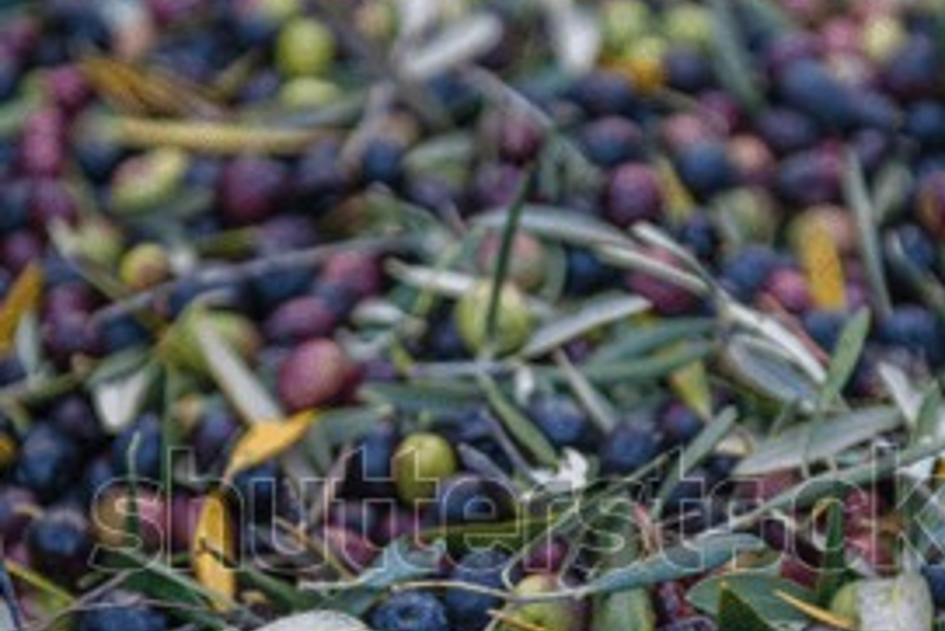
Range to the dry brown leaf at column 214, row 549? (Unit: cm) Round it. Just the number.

60

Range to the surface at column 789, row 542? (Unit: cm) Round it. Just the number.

59

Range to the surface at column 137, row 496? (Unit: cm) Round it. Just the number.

63

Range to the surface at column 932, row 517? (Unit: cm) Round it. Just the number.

59

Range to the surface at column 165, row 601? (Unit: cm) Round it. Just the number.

59

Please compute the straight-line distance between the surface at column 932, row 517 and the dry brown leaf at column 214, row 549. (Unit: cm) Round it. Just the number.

15

